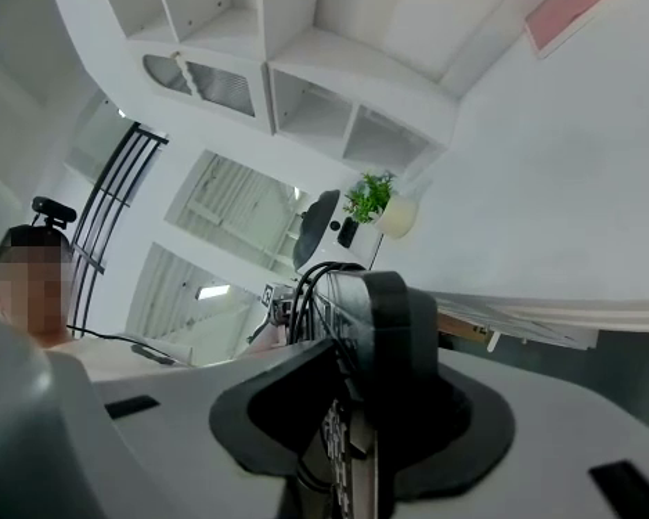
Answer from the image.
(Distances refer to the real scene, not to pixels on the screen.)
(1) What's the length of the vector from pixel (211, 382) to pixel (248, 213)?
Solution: ~325.2 centimetres
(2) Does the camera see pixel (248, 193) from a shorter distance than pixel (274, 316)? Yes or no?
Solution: no
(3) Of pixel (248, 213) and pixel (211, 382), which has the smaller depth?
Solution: pixel (211, 382)
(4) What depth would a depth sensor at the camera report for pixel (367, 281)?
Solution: ~7.7 centimetres
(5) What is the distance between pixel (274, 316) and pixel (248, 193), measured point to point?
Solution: ~279.2 centimetres
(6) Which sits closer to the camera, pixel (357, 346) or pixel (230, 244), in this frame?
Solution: pixel (357, 346)
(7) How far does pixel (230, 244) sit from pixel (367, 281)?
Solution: ~316.0 centimetres
